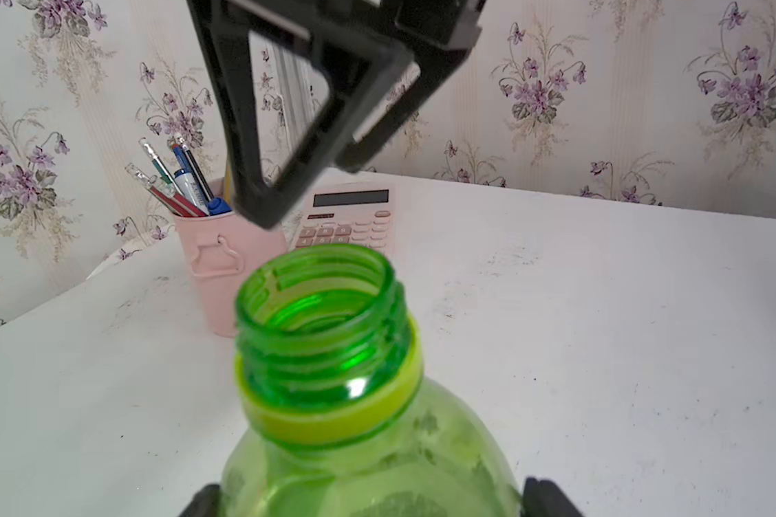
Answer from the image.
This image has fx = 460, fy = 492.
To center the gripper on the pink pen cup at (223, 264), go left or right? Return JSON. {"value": "left"}
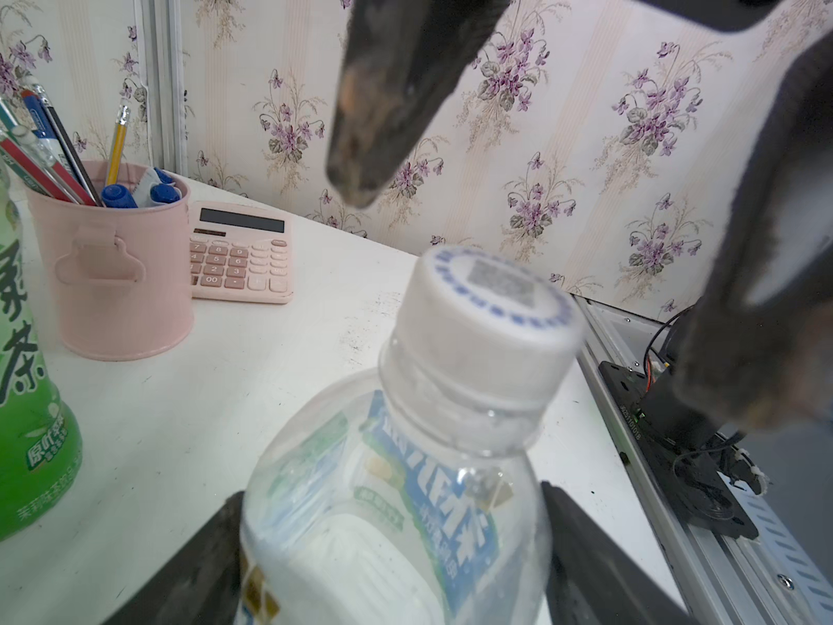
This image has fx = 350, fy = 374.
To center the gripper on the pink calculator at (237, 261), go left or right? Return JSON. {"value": "left"}
